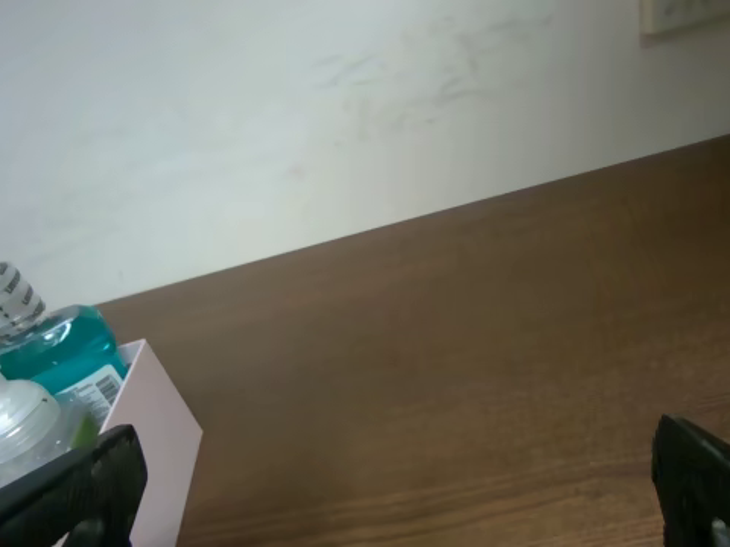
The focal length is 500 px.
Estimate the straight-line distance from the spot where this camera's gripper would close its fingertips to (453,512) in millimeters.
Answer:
201

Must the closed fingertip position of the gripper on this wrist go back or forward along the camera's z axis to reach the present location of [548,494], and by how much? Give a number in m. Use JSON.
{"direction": "forward", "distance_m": 0.164}

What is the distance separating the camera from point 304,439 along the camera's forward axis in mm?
344

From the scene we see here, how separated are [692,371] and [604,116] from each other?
37.7 centimetres

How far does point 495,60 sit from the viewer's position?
54.0 cm

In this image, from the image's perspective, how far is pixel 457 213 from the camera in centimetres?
60.0

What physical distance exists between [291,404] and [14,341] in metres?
0.183

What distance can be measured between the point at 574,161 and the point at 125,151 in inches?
21.05

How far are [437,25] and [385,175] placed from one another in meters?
0.174

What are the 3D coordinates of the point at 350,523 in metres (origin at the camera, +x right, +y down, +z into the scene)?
(-0.008, 0.141, 0.278)

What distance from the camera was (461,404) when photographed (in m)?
0.331

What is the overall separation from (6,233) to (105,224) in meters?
0.124

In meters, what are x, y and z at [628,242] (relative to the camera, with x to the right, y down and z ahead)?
(0.241, -0.029, 0.443)

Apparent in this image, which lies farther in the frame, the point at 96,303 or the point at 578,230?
the point at 96,303

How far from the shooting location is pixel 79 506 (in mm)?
76

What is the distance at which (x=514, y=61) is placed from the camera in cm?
54.0

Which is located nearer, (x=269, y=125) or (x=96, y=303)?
(x=269, y=125)

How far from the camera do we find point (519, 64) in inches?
21.35

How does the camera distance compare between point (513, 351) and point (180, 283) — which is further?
point (180, 283)

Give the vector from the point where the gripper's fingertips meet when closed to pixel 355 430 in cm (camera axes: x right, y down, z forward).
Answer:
(-0.9, 7.3, 24.4)

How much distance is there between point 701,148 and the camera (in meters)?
0.572

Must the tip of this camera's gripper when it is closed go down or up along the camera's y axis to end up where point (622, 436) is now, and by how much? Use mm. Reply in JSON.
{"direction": "down", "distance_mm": 58}

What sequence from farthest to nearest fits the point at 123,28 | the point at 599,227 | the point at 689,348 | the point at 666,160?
the point at 666,160, the point at 123,28, the point at 599,227, the point at 689,348

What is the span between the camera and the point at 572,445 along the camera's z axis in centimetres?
28.0

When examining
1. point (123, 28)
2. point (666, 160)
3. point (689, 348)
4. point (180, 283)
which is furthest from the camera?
point (180, 283)

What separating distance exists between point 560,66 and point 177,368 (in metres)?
0.517

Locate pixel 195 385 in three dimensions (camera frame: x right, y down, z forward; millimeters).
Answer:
(-149, 99, 439)
